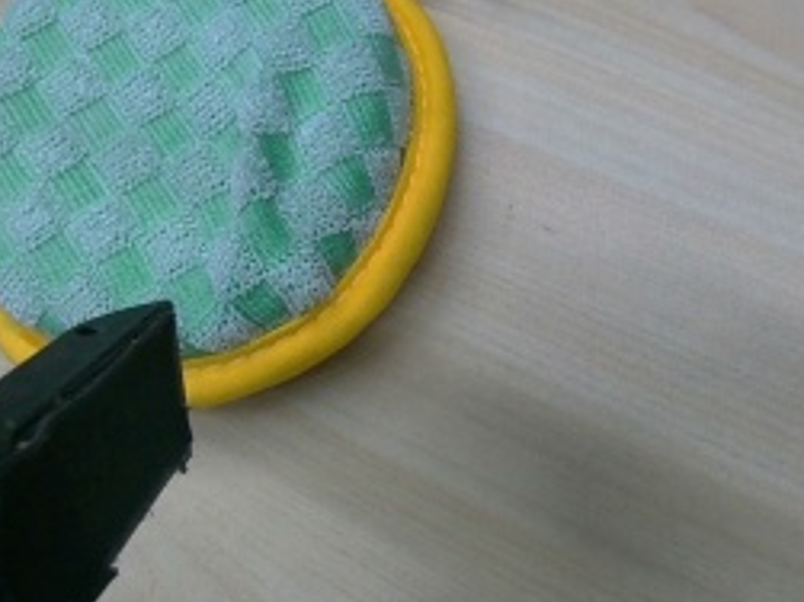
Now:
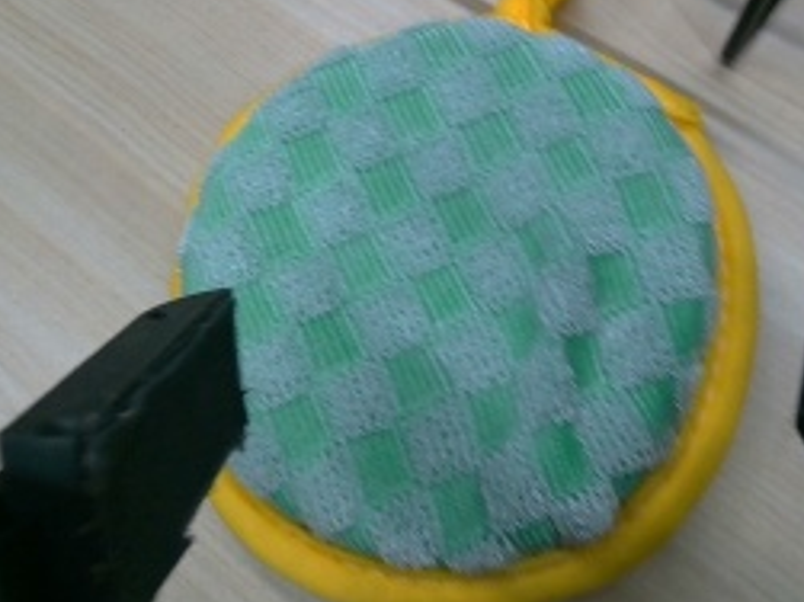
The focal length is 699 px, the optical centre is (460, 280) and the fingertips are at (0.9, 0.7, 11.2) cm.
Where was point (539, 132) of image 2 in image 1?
out of view
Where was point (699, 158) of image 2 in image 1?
out of view
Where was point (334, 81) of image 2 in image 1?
out of view
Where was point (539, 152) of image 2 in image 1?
[238, 6]
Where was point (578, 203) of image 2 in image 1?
[270, 37]
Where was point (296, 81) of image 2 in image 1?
out of view
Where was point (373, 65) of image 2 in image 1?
out of view
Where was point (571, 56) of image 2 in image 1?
out of view
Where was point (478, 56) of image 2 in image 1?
out of view
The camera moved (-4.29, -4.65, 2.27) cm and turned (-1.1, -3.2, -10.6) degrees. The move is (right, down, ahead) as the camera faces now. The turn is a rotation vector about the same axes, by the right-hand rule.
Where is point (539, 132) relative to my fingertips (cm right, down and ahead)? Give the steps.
In image 1: out of view, so can't triangulate
Estimated depth ≈ 13.1 cm
Right of the camera = (x - centre x) · depth / focal length = (539 - 460) · 13.1 / 699 = 1.5 cm
Down from the camera = (y - centre y) · depth / focal length = (132 - 280) · 13.1 / 699 = -2.8 cm
From the fingertips = (right, down, depth) - fingertips = (1.5, -2.8, 13.1) - (0.9, 0.7, 11.2) = (0.6, -3.5, 1.9) cm
Between the fingers? no
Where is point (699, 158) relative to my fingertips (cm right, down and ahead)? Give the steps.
In image 1: out of view, so can't triangulate
Estimated depth ≈ 14.3 cm
Right of the camera = (x - centre x) · depth / focal length = (699 - 460) · 14.3 / 699 = 4.9 cm
Down from the camera = (y - centre y) · depth / focal length = (158 - 280) · 14.3 / 699 = -2.5 cm
From the fingertips = (right, down, depth) - fingertips = (4.9, -2.5, 14.3) - (0.9, 0.7, 11.2) = (4.0, -3.2, 3.1) cm
Between the fingers? no
